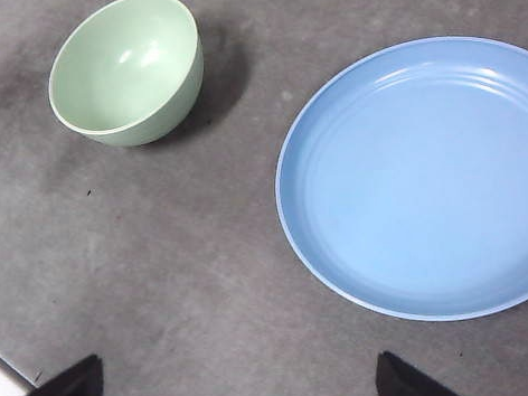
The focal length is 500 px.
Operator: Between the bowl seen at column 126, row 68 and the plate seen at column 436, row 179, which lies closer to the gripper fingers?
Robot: The plate.
